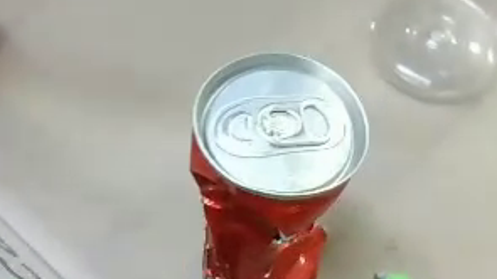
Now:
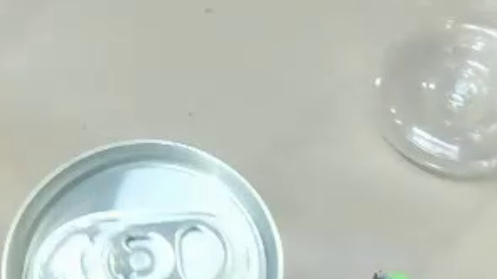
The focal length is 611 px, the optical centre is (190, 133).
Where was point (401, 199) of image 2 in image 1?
[392, 117]
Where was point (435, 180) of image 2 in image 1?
[417, 104]
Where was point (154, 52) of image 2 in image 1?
[184, 3]
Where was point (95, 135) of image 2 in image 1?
[140, 70]
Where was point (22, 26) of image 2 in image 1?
out of view
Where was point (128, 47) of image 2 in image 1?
out of view
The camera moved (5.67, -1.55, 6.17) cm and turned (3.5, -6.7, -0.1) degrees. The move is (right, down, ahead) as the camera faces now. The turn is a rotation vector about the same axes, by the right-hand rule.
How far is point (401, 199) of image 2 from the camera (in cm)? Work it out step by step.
Same point in image 1: (392, 117)
Lens distortion: too large to triangulate
Estimated depth: about 22.8 cm
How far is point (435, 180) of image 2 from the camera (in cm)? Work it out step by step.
Same point in image 1: (417, 104)
Lens distortion: too large to triangulate
Estimated depth: about 22.8 cm
